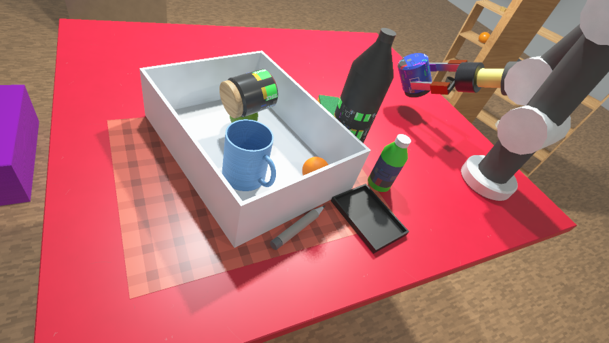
* **the spot at pixel <198, 112> camera range (metres):** 0.83
* **nearer to lens (the spot at pixel <595, 318> / the marker @ <296, 228>):** marker @ <296, 228>
* **the spot at pixel <286, 211> z-depth (metres):** 0.64
* **the tray @ <370, 217> depth from viewpoint (metres):** 0.72
